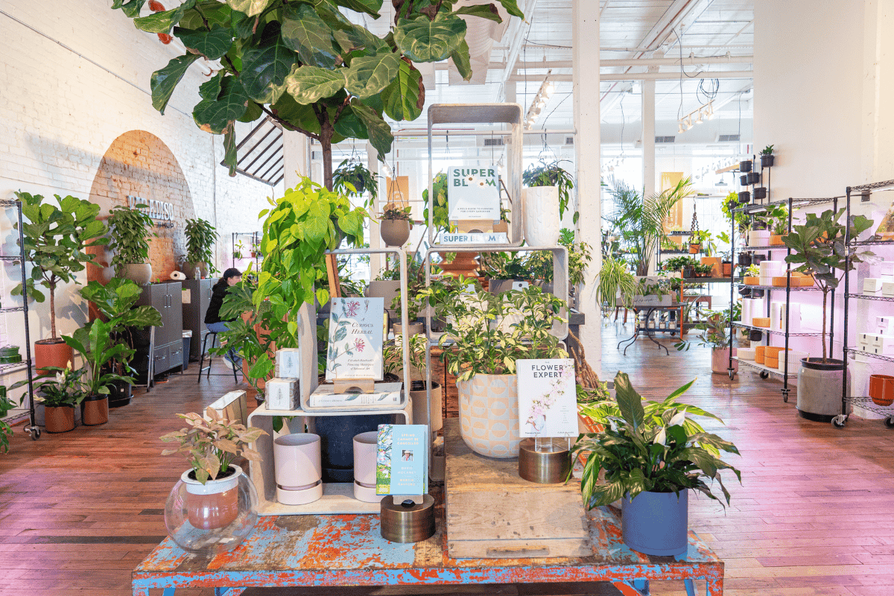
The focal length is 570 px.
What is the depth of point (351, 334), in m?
1.83
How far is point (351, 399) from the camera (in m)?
1.74
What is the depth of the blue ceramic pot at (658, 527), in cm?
143.9
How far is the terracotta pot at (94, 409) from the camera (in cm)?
484.0
